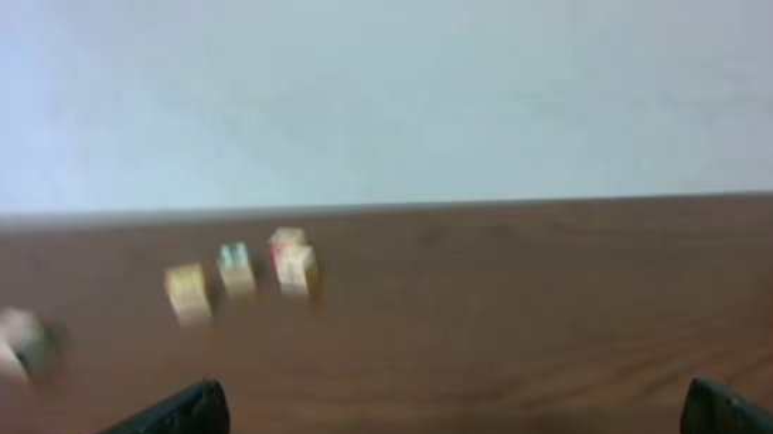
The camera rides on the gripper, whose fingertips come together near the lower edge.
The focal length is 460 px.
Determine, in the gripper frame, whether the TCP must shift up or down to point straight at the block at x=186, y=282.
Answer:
down
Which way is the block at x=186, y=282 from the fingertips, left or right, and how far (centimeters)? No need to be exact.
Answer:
left by 25 centimeters
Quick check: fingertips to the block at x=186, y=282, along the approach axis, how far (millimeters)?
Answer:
303 millimeters
